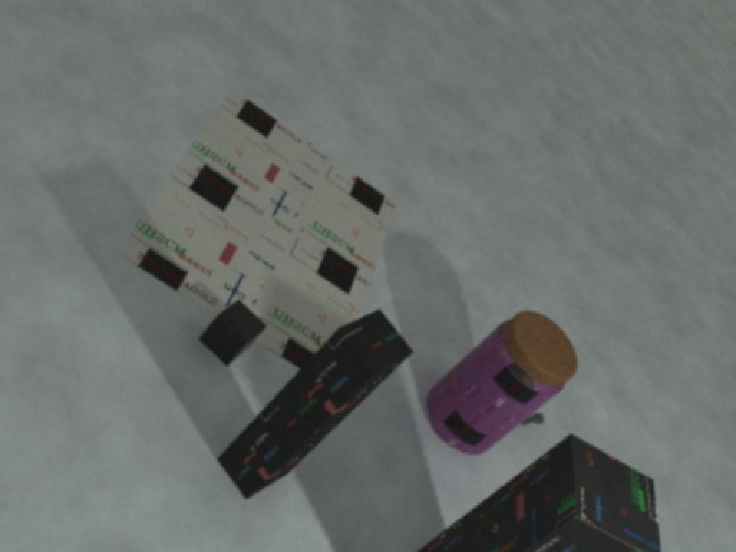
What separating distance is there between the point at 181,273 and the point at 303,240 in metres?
0.154

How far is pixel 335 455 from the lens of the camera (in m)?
0.823

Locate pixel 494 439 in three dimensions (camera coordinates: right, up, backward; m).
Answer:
(0.112, -0.145, -0.894)

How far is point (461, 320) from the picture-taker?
103.6 cm

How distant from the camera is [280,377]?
0.843 m

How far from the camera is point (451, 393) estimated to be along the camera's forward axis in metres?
0.888

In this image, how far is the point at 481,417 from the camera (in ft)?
2.862

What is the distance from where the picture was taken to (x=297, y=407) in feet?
2.270

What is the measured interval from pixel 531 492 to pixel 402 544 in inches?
6.95

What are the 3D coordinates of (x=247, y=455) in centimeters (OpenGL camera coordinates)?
(-8.6, -12.9, -73.3)

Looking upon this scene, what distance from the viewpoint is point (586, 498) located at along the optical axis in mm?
624

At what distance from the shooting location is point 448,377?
2.959ft

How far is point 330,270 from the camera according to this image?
0.967 metres

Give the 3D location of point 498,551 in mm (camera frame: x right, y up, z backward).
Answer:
(86, -181, -663)
